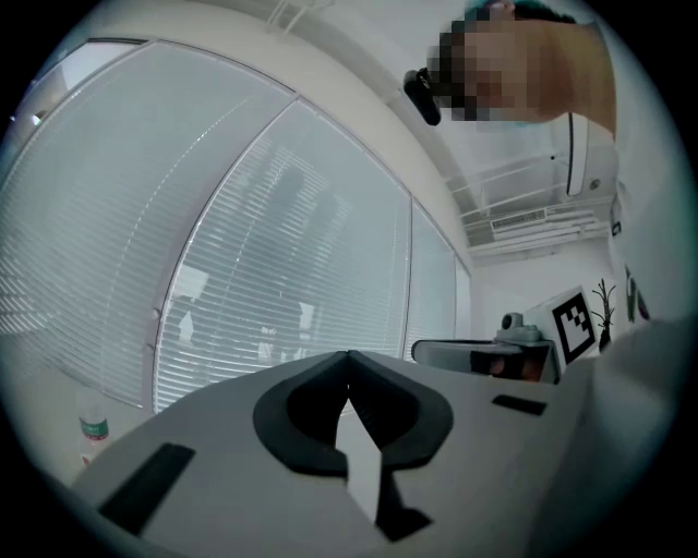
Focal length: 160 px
The distance from the camera to the spot at (260, 362) is 44.2 cm.
The estimated depth of the spot at (334, 300) from the camera is 64.8 cm.
From the viewpoint of this photo, the spot at (440, 152) is 174.8 cm away.
Of the spot at (218, 326) and the spot at (287, 169), the one in front from the camera's view is the spot at (218, 326).
Out of the spot at (452, 325) and the spot at (468, 237), the one further from the camera is the spot at (468, 237).
